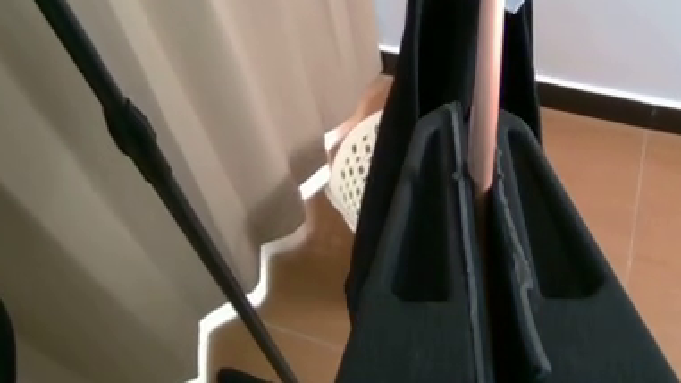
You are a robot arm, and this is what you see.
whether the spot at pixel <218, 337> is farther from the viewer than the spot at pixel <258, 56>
yep

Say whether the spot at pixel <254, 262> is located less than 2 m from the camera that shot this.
yep

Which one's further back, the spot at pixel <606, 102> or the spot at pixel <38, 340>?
the spot at pixel <606, 102>

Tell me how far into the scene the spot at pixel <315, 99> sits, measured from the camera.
1.31 m

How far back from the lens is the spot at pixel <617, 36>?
1.34 m

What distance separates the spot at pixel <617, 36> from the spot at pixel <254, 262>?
1.02 m

